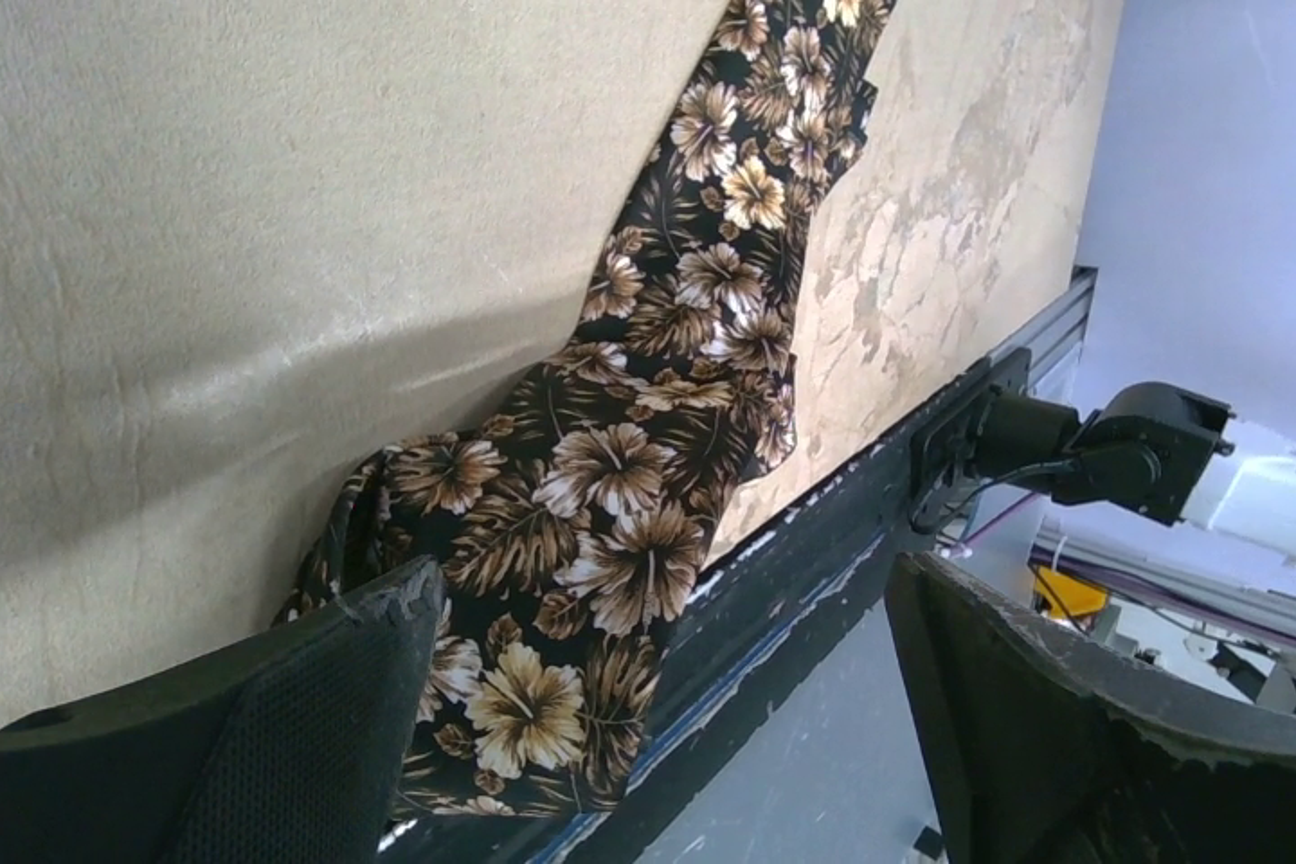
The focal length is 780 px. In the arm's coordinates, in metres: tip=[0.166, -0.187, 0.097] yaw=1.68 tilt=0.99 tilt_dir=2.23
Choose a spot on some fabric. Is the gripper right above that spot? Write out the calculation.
Fabric: at (564, 503)
Where the gripper would land: (622, 545)
Error right in the picture ≈ 0.000 m
Error up in the picture ≈ 0.004 m
Picture right, in the arm's axes = (cos(yaw), sin(yaw)) = (cos(1.68), sin(1.68)) = (-0.109, 0.994)
Picture up, in the arm's axes = (-sin(yaw), cos(yaw)) = (-0.994, -0.109)
Move = error right · picture right + error up · picture up = 0.000 · (-0.109, 0.994) + 0.004 · (-0.994, -0.109) = (-0.004, 0.000) m
Target = tip + move = (0.166, -0.187) + (-0.004, 0.000) = (0.162, -0.187) m
Distance to move = √((-0.004)² + 0.000²) = 0.004 m
Lined up (within 0.02 m)? 0.004 < 0.02, so yes
